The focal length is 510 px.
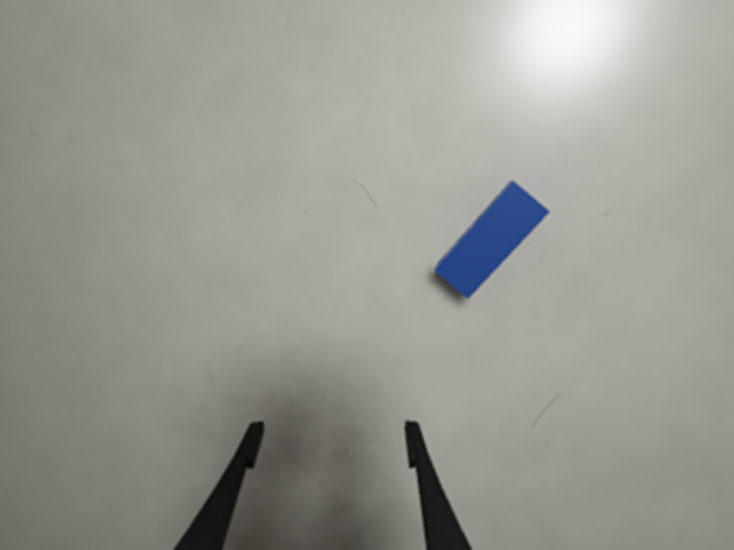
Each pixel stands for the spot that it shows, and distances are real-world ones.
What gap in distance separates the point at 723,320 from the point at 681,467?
0.10 metres

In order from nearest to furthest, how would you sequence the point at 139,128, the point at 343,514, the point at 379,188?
the point at 379,188
the point at 139,128
the point at 343,514

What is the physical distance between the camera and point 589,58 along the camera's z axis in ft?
0.93

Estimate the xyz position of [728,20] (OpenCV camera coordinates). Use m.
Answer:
(0.190, -0.133, 0.267)

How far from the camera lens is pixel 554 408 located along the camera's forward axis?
325 mm

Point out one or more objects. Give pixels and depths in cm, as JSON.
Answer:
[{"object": "block", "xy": [491, 238], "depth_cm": 29.0}]

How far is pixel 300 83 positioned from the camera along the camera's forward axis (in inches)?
12.43

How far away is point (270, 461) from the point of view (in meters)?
0.37

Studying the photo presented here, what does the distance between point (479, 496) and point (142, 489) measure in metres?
0.26

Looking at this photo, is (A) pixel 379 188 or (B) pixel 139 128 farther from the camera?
(B) pixel 139 128

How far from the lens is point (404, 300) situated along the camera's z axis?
0.33 meters

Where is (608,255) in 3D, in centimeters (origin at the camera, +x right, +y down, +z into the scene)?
(14.3, -1.1, 30.1)

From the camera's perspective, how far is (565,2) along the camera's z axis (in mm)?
279

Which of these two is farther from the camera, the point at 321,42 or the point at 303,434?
the point at 303,434

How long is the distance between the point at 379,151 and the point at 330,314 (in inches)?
4.38

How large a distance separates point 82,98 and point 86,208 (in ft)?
0.25

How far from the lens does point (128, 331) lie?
37.5 centimetres

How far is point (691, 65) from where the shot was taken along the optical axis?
0.898 feet
